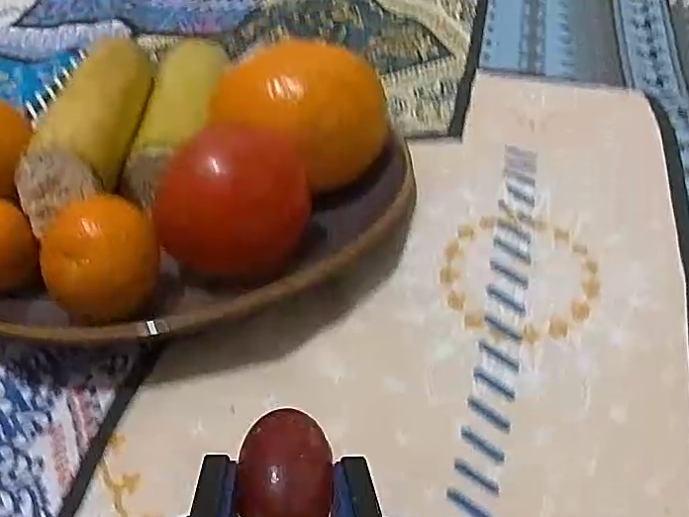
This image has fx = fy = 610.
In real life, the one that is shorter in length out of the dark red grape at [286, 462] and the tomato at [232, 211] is the dark red grape.
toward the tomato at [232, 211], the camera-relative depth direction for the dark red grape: farther
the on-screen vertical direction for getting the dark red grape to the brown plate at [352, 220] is up
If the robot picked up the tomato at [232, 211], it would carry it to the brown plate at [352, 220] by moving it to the right in the frame.
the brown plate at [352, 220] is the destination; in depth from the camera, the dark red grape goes farther
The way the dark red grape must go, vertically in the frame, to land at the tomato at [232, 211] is up.
